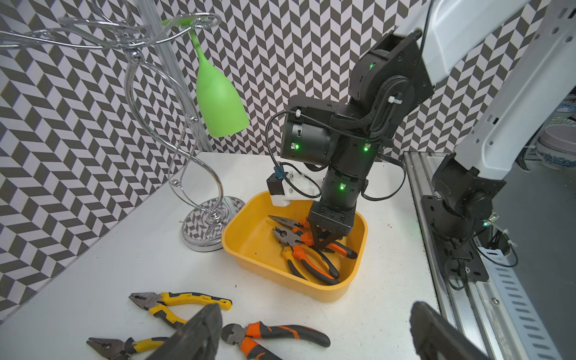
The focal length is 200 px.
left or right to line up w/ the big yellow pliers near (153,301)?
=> Left.
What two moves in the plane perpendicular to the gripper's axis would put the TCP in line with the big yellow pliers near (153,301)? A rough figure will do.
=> Left 25 centimeters / down 21 centimeters.
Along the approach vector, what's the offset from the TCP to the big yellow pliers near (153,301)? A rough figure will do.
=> 16 centimeters.
